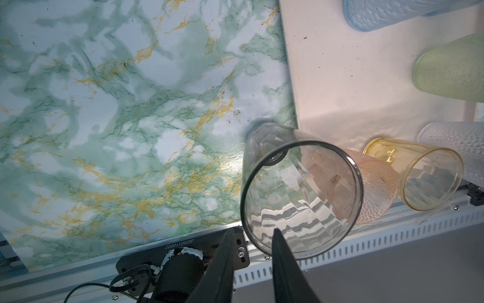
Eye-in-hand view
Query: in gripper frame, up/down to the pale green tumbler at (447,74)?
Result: up 6.6 cm
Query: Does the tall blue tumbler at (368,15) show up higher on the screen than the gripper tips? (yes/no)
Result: yes
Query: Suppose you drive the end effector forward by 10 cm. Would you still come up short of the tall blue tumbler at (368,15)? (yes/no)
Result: yes
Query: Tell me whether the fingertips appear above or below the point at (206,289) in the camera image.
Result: above
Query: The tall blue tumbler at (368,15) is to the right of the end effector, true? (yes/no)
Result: yes
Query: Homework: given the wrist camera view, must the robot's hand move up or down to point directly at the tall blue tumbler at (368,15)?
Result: up
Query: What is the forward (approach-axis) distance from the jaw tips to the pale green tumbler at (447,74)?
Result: about 14.4 cm
